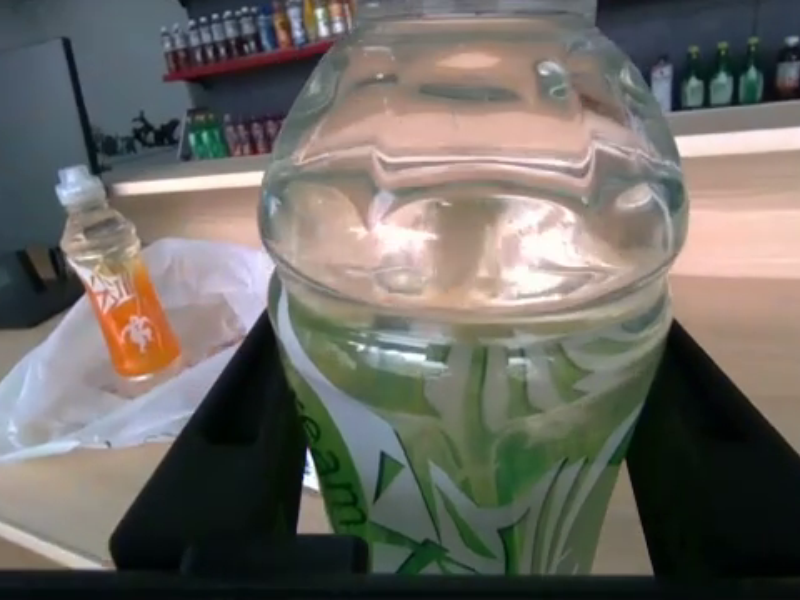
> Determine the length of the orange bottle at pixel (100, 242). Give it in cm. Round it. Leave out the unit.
23
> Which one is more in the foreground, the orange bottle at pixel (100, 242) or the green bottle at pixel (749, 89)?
orange bottle
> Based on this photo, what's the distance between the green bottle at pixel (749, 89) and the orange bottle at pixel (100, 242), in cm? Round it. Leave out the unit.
191
